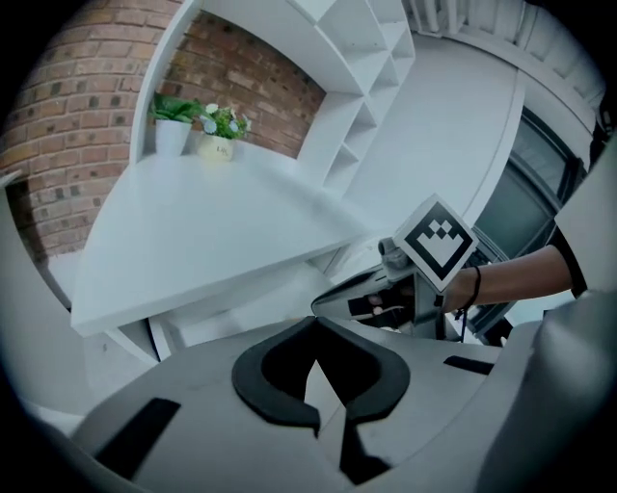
Pixel (418, 292) is at a depth of eleven centimetres.
Between pixel (264, 307) and pixel (384, 273), the one that lies farther from the camera is pixel (264, 307).
The camera depth at pixel (313, 282) is thirty-eight centimetres.
A straight line from pixel (264, 307) to pixel (384, 273) would be twenty-six centimetres long.
The range from the camera to pixel (255, 140) is sixty centimetres.
Pixel (338, 208) lies at roughly fifty-two centimetres from the camera.
